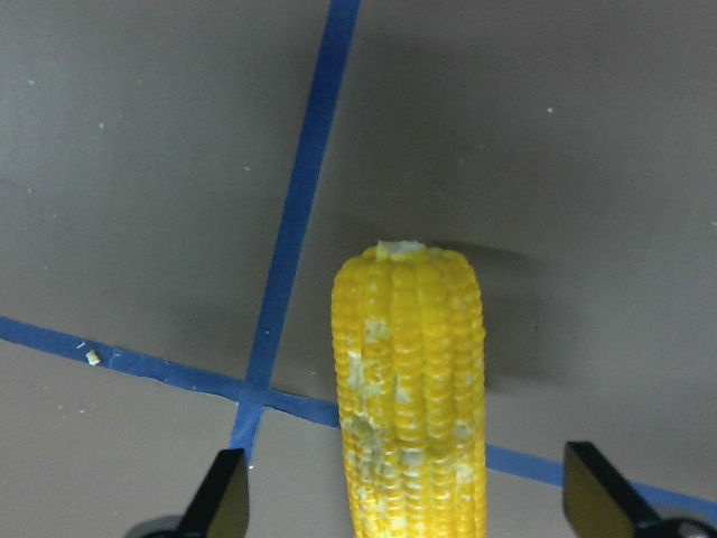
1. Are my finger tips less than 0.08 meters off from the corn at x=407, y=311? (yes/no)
Yes
